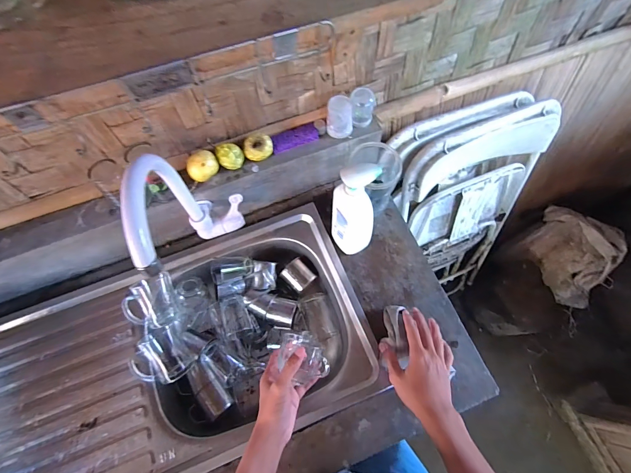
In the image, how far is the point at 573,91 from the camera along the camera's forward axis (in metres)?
0.886

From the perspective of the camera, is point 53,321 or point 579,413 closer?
point 53,321

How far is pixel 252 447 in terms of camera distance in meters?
0.412

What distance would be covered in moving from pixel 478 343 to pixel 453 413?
1165mm

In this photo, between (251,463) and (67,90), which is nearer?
(67,90)

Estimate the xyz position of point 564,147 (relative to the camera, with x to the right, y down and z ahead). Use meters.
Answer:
(0.903, -0.321, 1.099)

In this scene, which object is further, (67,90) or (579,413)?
(579,413)

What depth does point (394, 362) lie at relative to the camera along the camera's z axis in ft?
1.649

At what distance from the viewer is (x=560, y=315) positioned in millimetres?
1398

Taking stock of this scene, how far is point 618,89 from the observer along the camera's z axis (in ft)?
3.097

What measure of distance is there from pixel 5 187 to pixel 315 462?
703 mm

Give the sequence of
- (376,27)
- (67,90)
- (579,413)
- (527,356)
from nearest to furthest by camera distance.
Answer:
1. (67,90)
2. (376,27)
3. (579,413)
4. (527,356)

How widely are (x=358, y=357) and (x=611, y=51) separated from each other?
105.1cm

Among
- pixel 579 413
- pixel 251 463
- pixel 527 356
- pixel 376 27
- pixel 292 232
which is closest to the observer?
pixel 251 463

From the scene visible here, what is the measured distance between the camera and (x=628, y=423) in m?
1.010

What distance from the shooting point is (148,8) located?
0.300m

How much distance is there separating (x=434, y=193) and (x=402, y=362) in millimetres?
481

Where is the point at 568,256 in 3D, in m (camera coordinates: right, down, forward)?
(1.082, 0.086, 1.299)

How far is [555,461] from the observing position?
1220mm

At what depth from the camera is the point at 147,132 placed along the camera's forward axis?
540 millimetres

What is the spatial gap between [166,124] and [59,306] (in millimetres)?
474

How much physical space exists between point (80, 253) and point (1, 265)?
121 mm

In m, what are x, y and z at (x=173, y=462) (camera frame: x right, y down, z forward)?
(-0.240, 0.382, 0.512)
